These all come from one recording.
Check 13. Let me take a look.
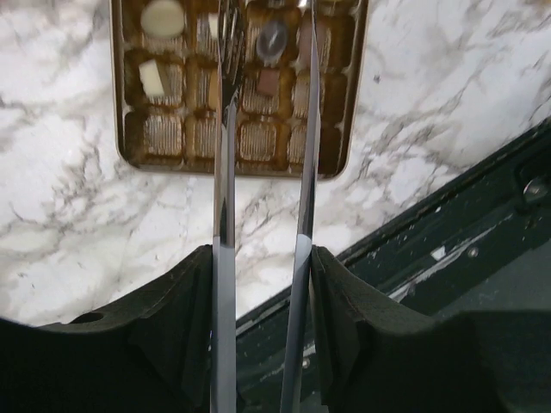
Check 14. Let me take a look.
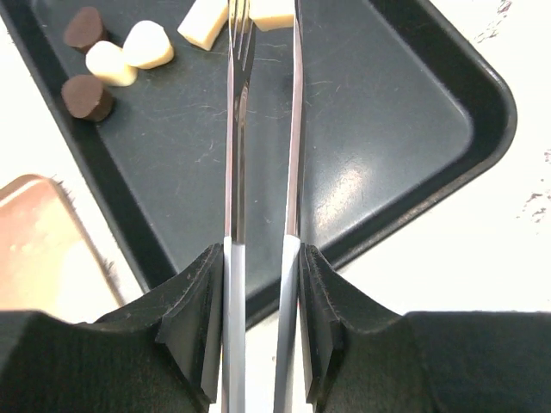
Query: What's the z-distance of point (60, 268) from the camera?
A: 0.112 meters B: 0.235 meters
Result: B: 0.235 meters
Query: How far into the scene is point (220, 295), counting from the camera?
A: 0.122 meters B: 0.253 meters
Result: A: 0.122 meters
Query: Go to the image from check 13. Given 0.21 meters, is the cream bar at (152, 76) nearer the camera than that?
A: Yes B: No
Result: B: No
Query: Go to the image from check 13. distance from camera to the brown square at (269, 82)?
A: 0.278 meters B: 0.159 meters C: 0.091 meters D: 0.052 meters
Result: A: 0.278 meters
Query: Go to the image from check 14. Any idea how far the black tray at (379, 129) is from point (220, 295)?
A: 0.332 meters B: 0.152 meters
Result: B: 0.152 meters
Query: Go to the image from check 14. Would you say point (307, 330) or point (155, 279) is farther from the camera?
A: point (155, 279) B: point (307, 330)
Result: A: point (155, 279)
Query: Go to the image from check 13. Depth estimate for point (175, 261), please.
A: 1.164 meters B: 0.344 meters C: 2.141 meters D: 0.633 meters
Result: B: 0.344 meters
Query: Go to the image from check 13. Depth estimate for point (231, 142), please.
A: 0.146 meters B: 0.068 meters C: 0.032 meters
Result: A: 0.146 meters
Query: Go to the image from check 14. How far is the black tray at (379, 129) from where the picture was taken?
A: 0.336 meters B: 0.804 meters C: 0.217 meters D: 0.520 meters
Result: C: 0.217 meters
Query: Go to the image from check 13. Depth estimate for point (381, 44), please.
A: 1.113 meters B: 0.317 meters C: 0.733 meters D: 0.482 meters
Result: B: 0.317 meters
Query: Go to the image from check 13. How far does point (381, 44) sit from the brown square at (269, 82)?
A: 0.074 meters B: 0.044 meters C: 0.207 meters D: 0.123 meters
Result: D: 0.123 meters
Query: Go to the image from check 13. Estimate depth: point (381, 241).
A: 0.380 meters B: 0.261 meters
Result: A: 0.380 meters
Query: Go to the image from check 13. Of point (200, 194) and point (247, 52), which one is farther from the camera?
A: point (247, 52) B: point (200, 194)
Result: B: point (200, 194)
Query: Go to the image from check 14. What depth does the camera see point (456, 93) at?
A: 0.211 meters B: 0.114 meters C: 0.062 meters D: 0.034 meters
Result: A: 0.211 meters
